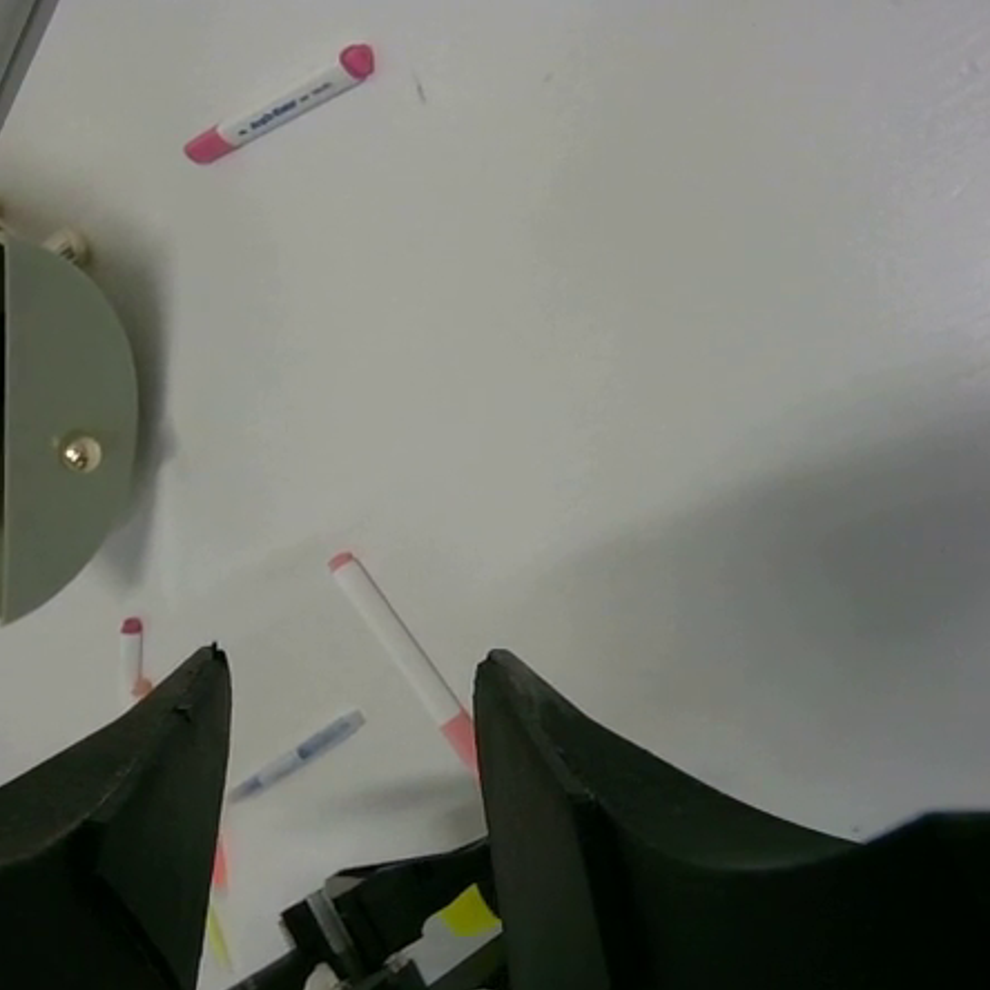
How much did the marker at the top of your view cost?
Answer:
I can't tell its price from the photo.
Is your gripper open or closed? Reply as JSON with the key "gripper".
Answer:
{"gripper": "open"}
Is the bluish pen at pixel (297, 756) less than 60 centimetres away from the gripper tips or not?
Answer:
Yep.
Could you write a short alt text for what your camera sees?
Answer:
Dark gripper jaws above markers on a pale surface
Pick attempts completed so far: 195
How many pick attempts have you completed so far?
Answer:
195 pick attempts
